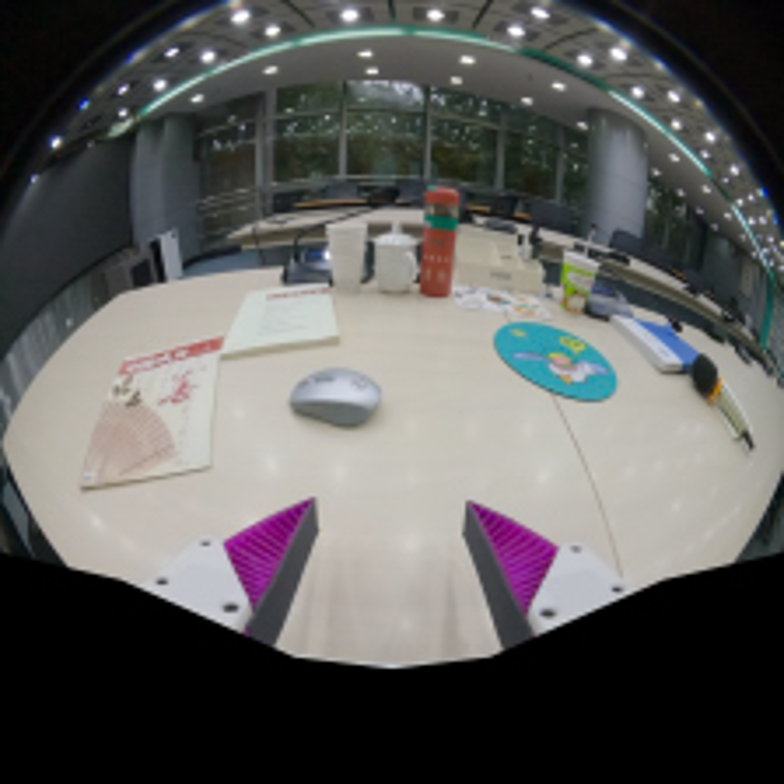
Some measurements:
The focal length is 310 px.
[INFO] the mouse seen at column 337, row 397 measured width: 0.058 meters
